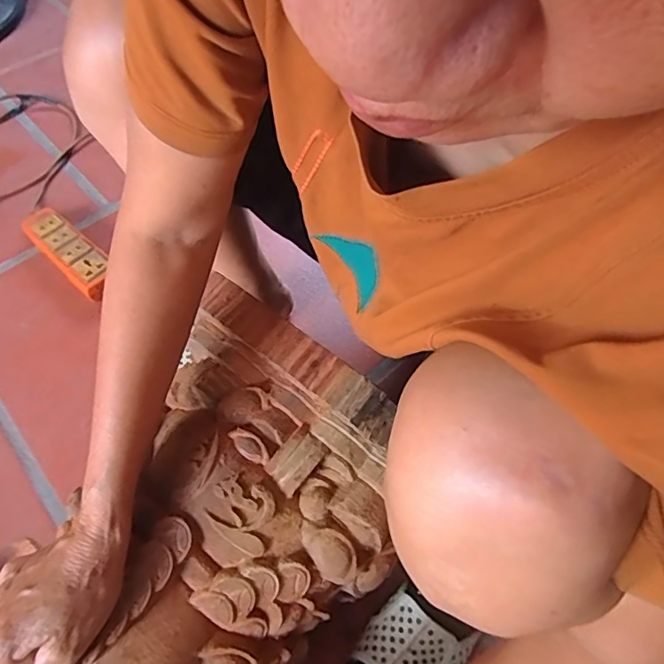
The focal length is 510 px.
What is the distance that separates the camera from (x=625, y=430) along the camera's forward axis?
0.150 meters

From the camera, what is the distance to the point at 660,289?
0.157 m

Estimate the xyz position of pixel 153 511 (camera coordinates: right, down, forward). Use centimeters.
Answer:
(-13.9, 13.9, 39.8)

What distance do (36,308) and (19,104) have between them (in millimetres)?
519

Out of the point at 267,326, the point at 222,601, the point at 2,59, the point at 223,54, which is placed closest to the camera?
the point at 223,54

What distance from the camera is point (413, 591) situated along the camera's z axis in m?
0.504

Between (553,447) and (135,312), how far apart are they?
28.7 centimetres

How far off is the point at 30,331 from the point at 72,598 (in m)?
0.490

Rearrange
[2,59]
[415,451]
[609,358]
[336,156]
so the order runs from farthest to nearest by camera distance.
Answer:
[2,59], [336,156], [415,451], [609,358]

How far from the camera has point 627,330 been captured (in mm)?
164

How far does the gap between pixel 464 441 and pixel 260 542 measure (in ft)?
0.884

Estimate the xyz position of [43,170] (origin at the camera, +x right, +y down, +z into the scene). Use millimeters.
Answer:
(-508, -285, 883)

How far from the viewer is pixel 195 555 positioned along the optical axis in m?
0.385

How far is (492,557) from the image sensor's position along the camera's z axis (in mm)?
170

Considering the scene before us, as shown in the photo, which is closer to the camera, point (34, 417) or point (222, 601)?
point (222, 601)

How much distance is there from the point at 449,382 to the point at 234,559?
0.282m

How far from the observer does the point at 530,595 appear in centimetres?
17.3

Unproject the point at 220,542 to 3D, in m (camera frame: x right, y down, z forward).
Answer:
(-0.085, 0.159, 0.388)

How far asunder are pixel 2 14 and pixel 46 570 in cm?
131.3

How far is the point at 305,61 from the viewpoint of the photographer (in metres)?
0.233

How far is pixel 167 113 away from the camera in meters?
0.278

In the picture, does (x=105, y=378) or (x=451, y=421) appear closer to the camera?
(x=451, y=421)

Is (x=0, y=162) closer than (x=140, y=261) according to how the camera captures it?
No
